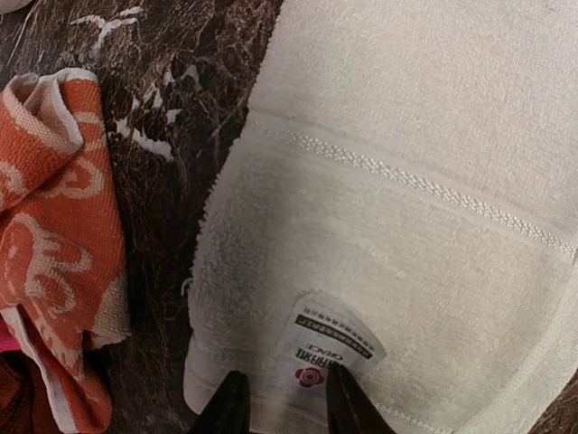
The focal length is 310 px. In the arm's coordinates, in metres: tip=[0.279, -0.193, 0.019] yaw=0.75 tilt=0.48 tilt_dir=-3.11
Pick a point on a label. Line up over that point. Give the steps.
Label: at (323, 334)
Spot straight below the gripper: (289, 381)
Gap right in the picture ~ 0.011 m
Gap up in the picture ~ 0.020 m
Picture right, in the arm's axes = (cos(yaw), sin(yaw)) = (cos(0.75), sin(0.75)) = (0.732, 0.682)
Picture up, in the arm's axes = (-sin(yaw), cos(yaw)) = (-0.682, 0.732)
Move = gap right * picture right + gap up * picture up = 0.011 * (0.732, 0.682) + 0.020 * (-0.682, 0.732) = (-0.006, 0.022) m
Target = tip + move = (0.279, -0.193) + (-0.006, 0.022) = (0.273, -0.171) m
Length of the move = sqrt((-0.006)**2 + 0.022**2) = 0.023 m
Already lined up (within 0.02 m)? 0.023 >= 0.02, so no
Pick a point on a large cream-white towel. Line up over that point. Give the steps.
Large cream-white towel: at (398, 180)
Spot straight below the gripper: (289, 381)
Gap right in the picture ~ 0.031 m
Gap up in the picture ~ 0.064 m
Picture right, in the arm's axes = (cos(yaw), sin(yaw)) = (cos(0.75), sin(0.75)) = (0.732, 0.682)
Picture up, in the arm's axes = (-sin(yaw), cos(yaw)) = (-0.682, 0.732)
Move = gap right * picture right + gap up * picture up = 0.031 * (0.732, 0.682) + 0.064 * (-0.682, 0.732) = (-0.021, 0.068) m
Target = tip + move = (0.279, -0.193) + (-0.021, 0.068) = (0.258, -0.125) m
Length of the move = sqrt((-0.021)**2 + 0.068**2) = 0.071 m
Already lined up (within 0.02 m)? 0.071 >= 0.02, so no
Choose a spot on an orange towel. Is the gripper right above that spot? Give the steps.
Orange towel: at (63, 291)
Spot straight below the gripper: (289, 381)
Gap right in the picture ~ -0.077 m
Gap up in the picture ~ 0.029 m
Picture right, in the arm's axes = (cos(yaw), sin(yaw)) = (cos(0.75), sin(0.75)) = (0.732, 0.682)
Picture up, in the arm's axes = (-sin(yaw), cos(yaw)) = (-0.682, 0.732)
Move = gap right * picture right + gap up * picture up = -0.077 * (0.732, 0.682) + 0.029 * (-0.682, 0.732) = (-0.076, -0.031) m
Target = tip + move = (0.279, -0.193) + (-0.076, -0.031) = (0.203, -0.224) m
Length of the move = sqrt((-0.076)**2 + (-0.031)**2) = 0.082 m
Lined up (within 0.02 m)? 0.082 >= 0.02, so no
